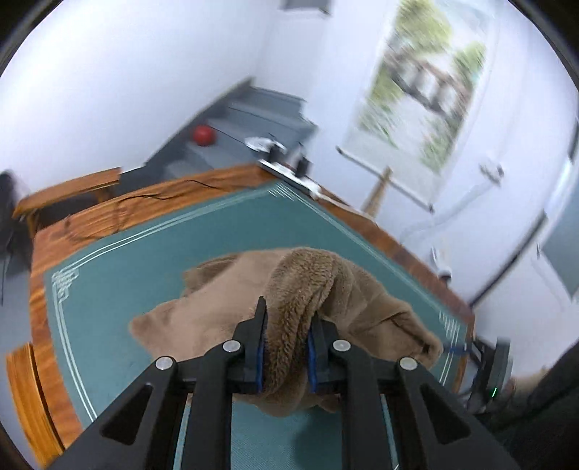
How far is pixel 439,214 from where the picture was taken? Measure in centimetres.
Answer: About 117.6 centimetres from the camera.
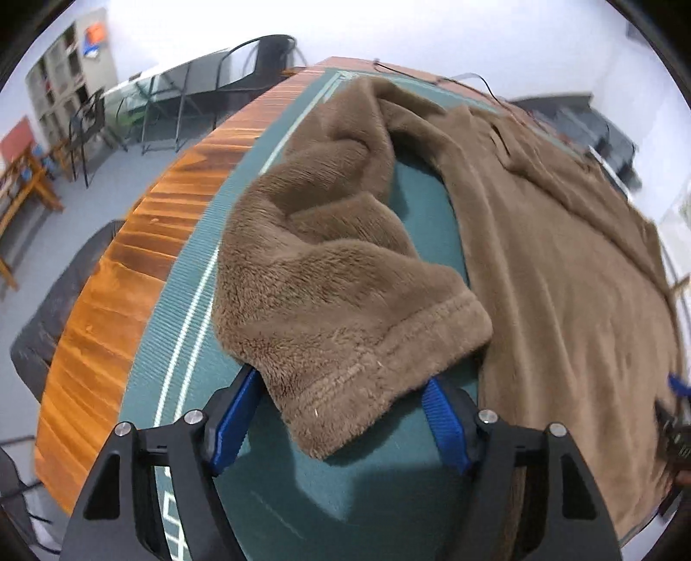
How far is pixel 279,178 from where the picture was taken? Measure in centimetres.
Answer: About 13.6 centimetres from the camera.
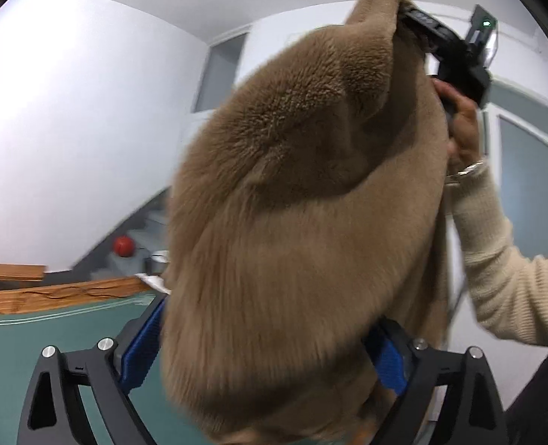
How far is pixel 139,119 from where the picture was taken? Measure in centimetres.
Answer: About 179.9 centimetres from the camera.
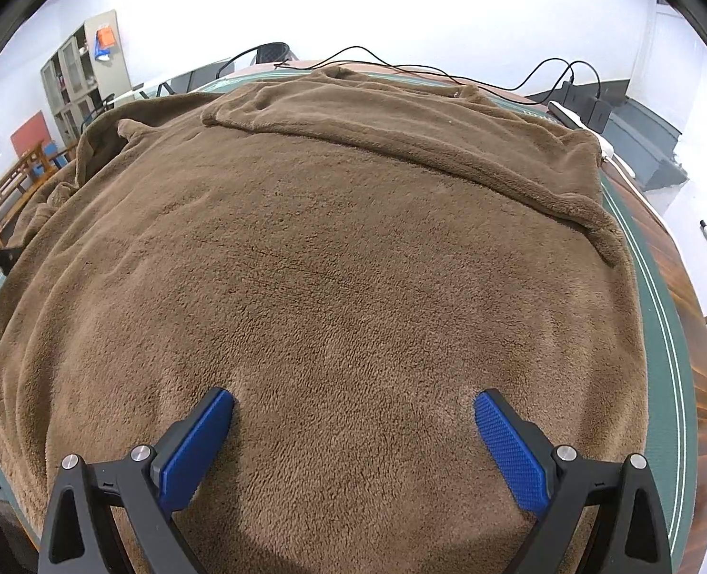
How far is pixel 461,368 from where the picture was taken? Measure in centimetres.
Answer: About 11.0 centimetres from the camera.
